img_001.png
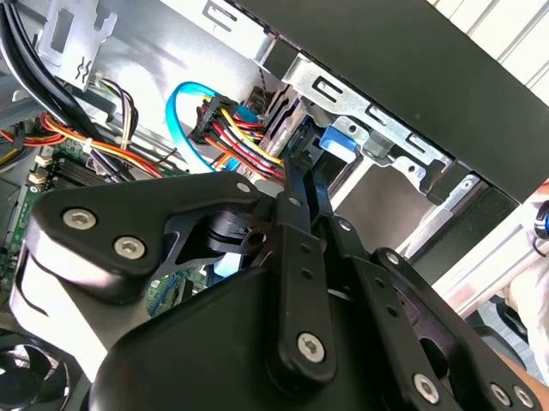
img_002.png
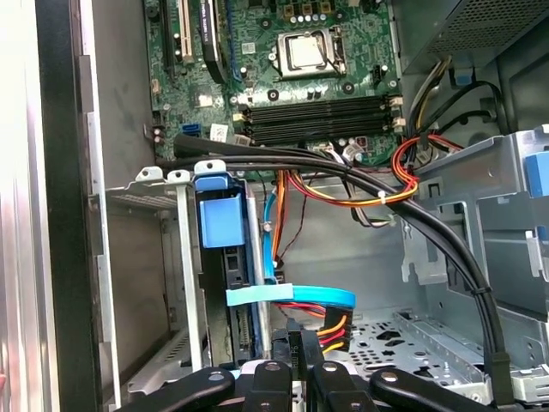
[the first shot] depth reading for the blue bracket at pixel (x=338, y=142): 150 mm
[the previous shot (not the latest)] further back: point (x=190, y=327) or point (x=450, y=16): Point (x=450, y=16)
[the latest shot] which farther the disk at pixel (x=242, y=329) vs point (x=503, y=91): Point (x=503, y=91)
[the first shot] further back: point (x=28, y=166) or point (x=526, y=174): Point (x=28, y=166)
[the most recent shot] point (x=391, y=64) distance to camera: 337 mm
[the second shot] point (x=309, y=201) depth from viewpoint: 347 mm
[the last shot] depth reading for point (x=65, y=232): 170 mm
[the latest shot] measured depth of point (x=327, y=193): 348 mm
